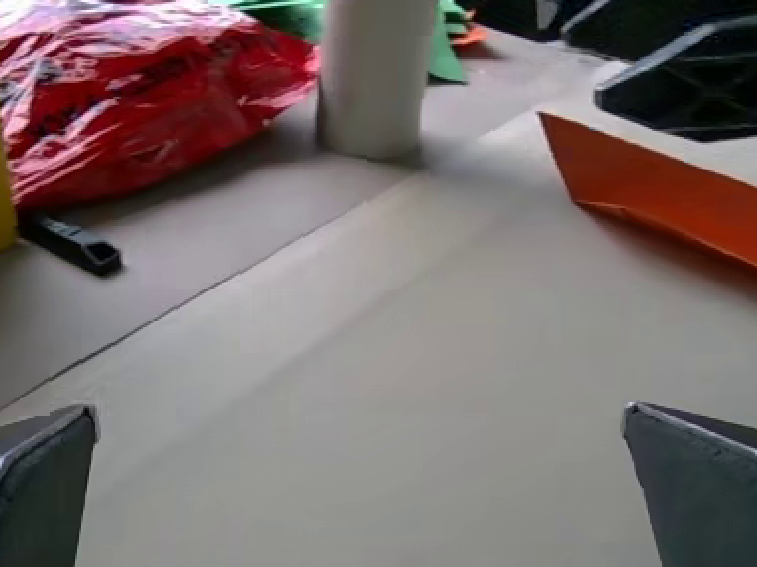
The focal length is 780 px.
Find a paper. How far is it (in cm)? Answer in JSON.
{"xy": [617, 177], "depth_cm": 39.1}
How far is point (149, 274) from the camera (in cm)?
35.2
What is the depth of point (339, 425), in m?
0.280
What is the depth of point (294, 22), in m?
0.547
